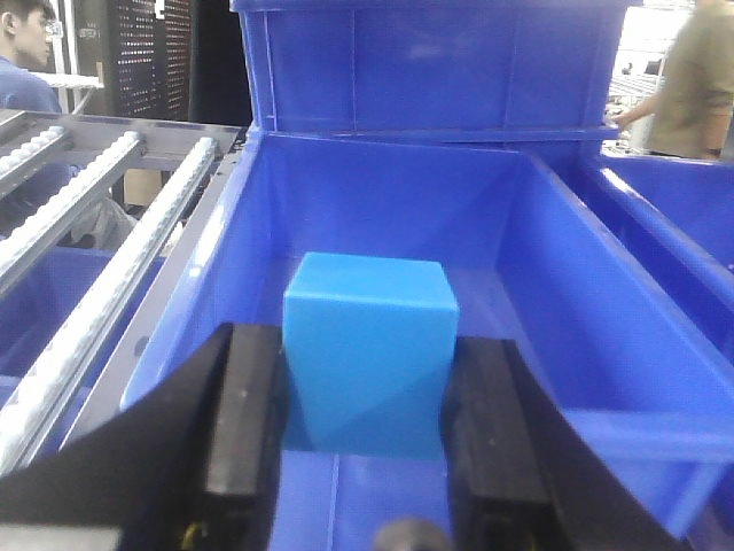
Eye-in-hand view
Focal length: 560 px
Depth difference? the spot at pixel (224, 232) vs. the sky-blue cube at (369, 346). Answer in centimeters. 36.5 centimeters
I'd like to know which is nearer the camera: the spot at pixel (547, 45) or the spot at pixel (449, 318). The spot at pixel (449, 318)
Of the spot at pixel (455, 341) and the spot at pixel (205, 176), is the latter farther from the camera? Yes
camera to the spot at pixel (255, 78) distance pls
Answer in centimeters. 68.8 centimeters
